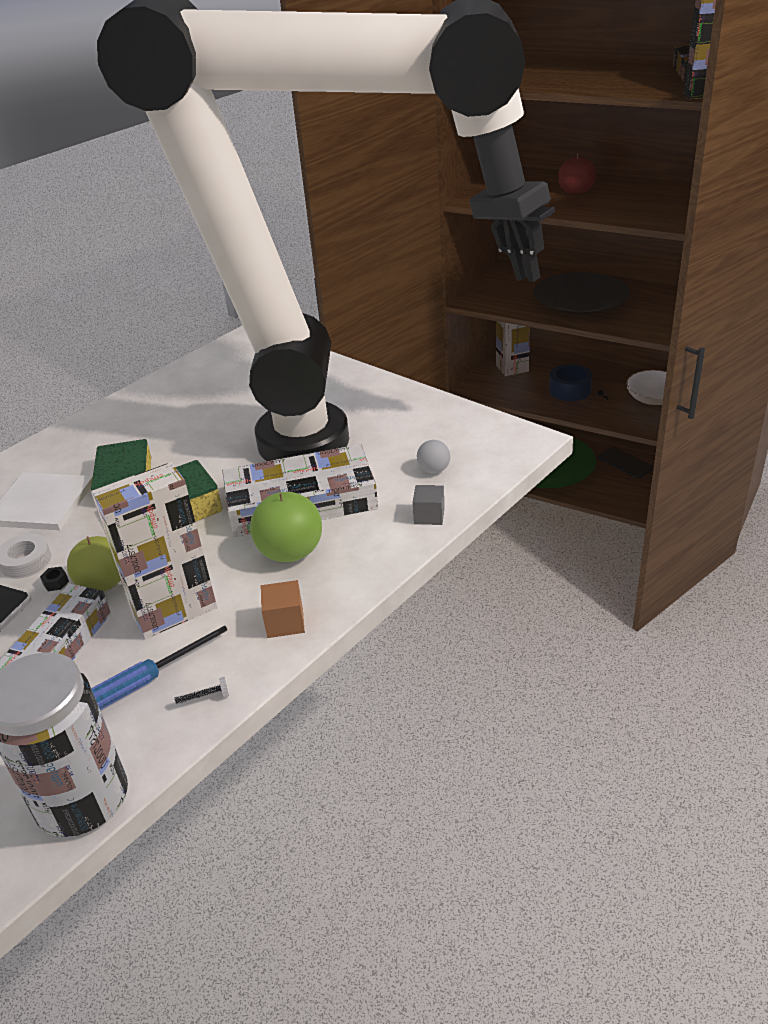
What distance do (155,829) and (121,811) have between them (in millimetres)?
966

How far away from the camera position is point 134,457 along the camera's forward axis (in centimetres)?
118.5

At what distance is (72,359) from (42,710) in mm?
2750

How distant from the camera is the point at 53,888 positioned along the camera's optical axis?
2.440ft

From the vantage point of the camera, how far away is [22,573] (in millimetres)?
1051

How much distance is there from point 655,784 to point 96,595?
1.156 meters

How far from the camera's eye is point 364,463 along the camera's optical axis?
1.118m

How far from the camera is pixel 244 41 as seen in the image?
2.972 ft

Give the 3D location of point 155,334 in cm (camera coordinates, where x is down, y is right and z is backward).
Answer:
(-65.1, -83.8, -332.9)

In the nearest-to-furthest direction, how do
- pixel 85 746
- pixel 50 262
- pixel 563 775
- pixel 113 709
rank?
pixel 85 746, pixel 113 709, pixel 563 775, pixel 50 262

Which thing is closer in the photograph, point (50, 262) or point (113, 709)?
point (113, 709)

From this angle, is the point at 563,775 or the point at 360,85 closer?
the point at 360,85

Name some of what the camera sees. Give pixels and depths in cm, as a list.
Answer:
- box [306,476]: 110.5 cm

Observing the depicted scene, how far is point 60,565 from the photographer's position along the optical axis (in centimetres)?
106.8

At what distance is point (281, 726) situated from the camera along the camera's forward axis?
185.1cm

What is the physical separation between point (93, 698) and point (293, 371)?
1.664 feet

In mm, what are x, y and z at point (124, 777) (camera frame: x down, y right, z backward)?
(234, -229, -800)

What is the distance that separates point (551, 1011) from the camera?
138.0cm
